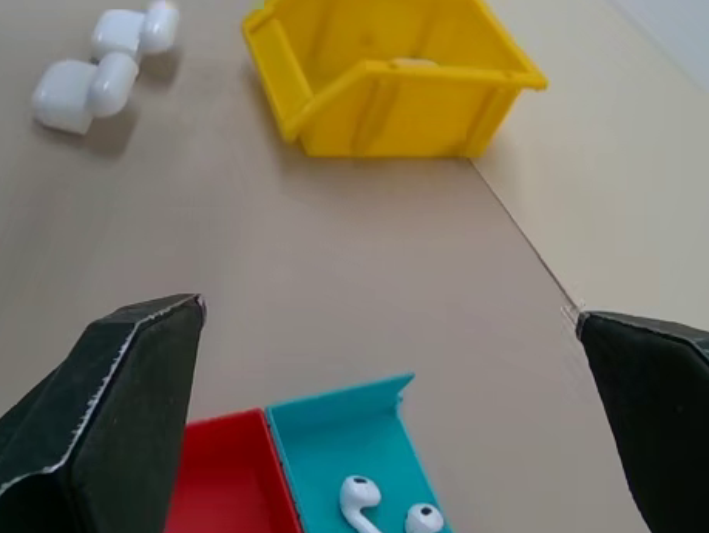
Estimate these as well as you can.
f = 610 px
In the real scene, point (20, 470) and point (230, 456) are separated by 20.3 cm, point to point.
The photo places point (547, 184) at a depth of 46.3 cm.
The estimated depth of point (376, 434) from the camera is 28.1 cm.
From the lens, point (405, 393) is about 30.4 cm away.
